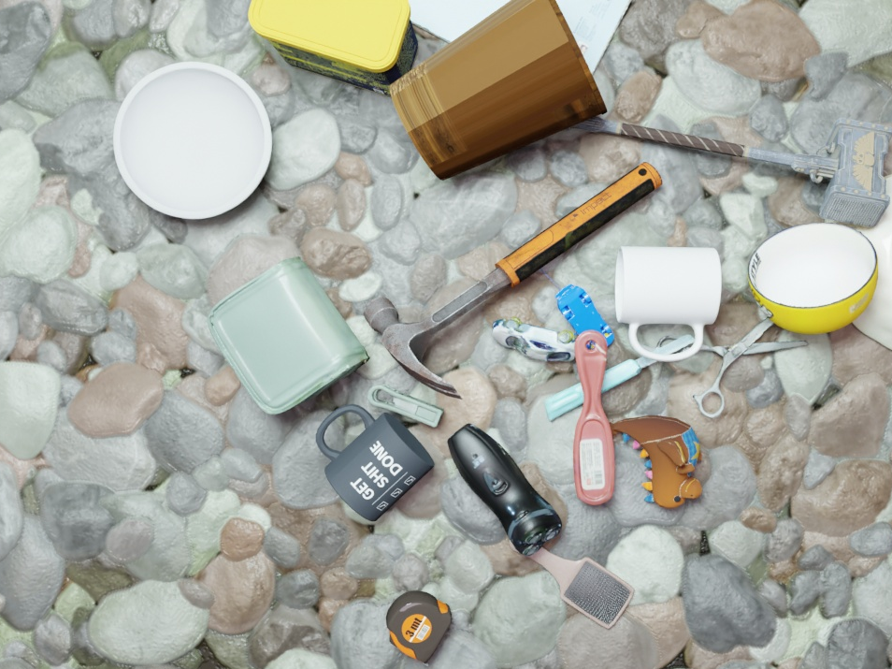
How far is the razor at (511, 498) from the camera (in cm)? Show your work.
Edge pixels: (457, 430), (546, 544)
Physical span across the view ~ 14.0 cm
Span in pixels = sqrt((546 - 457)**2 + (544 - 430)**2) = 145 px
Focal length ~ 860 px
Distance from the camera = focal length * physical span / span in pixels = 860 * 14.0 / 145 = 83.0 cm
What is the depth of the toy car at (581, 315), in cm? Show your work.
Edge pixels: (567, 285), (607, 346)
Physical span across the view ~ 7.3 cm
Span in pixels = sqrt((607 - 567)**2 + (346 - 285)**2) = 73 px
Distance from the camera = focal length * physical span / span in pixels = 860 * 7.3 / 73 = 86.0 cm
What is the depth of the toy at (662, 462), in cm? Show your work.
Edge pixels: (662, 416), (662, 507)
Physical span across the view ~ 9.1 cm
Span in pixels = 507 - 416 = 91 px
Distance from the camera = focal length * physical span / span in pixels = 860 * 9.1 / 91 = 86.0 cm
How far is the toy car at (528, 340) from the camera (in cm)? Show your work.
Edge pixels: (491, 332), (574, 351)
Physical span across the view ~ 8.3 cm
Span in pixels = sqrt((574 - 491)**2 + (351 - 332)**2) = 85 px
Distance from the camera = focal length * physical span / span in pixels = 860 * 8.3 / 85 = 84.0 cm
